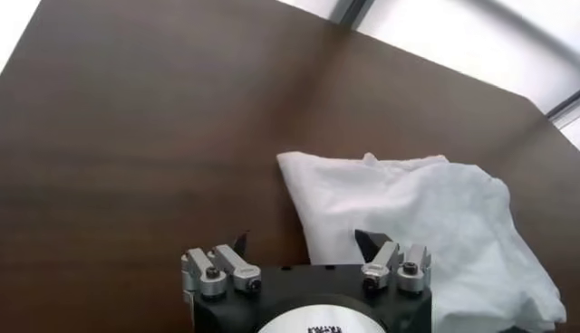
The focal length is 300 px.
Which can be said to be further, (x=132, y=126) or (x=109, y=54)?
(x=109, y=54)

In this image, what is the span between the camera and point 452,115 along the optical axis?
0.557 m

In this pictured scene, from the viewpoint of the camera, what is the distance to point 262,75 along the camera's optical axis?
376 mm

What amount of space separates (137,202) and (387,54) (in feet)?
1.772

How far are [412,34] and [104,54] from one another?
850 mm

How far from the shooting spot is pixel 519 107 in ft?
2.577

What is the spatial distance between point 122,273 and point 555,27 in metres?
1.313

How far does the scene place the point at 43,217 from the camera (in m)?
0.186

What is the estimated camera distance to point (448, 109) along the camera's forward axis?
56.3 centimetres

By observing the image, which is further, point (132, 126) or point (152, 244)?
point (132, 126)

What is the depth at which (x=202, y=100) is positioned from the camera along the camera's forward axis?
12.07 inches

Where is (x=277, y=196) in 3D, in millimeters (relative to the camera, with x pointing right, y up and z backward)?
(-13, -27, -278)

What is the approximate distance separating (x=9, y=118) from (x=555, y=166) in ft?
2.899

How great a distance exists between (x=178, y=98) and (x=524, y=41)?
115.3 centimetres

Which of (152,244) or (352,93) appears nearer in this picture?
(152,244)

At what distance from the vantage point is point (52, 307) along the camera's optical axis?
0.534 ft

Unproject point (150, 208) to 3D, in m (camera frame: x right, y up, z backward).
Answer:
(-0.104, -0.030, -0.219)

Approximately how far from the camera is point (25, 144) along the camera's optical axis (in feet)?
0.678

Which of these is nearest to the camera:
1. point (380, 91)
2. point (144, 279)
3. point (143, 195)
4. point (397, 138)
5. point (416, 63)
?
point (144, 279)

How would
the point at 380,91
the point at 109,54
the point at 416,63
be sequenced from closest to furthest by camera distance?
the point at 109,54 < the point at 380,91 < the point at 416,63

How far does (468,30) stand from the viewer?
2.949ft

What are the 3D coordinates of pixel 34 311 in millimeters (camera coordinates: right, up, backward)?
(-138, -78, -159)

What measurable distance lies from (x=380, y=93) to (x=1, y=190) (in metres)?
0.461
